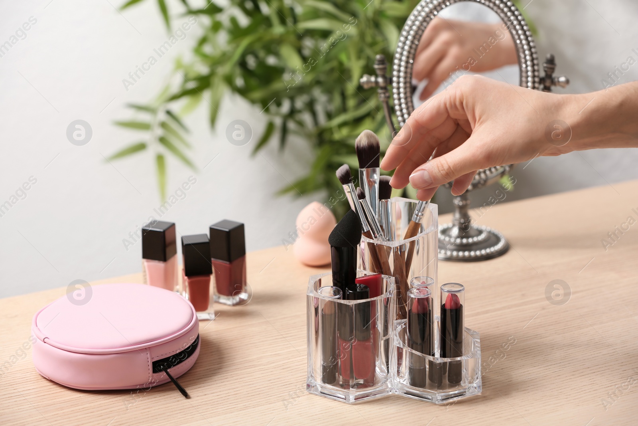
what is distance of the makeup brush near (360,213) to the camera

approx. 69.3 cm

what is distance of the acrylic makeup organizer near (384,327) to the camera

approx. 64.5 cm

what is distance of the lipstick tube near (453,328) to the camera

approx. 63.2 cm

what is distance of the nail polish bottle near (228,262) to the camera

approx. 77.2 cm

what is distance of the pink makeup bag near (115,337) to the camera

approx. 64.7 cm

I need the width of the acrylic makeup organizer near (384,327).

approx. 13.2 cm

